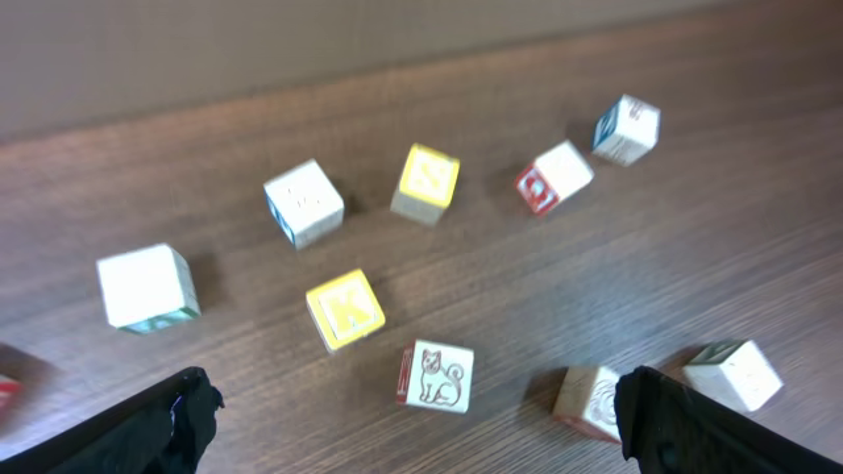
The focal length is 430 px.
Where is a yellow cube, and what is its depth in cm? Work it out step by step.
Pixel: (344, 307)
Endpoints: (316, 323), (373, 295)
Size in the image = sqrt((373 - 316)^2 + (323 - 295)^2) = 64 px
True size: about 3.0 cm
Distance from the camera = focal length * true size / size in the image = 430 * 3.0 / 64 = 20.2 cm
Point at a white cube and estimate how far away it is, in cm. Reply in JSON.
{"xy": [145, 275], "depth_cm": 19.4}
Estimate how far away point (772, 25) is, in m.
0.429
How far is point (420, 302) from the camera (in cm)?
25.1
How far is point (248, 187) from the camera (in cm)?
25.0
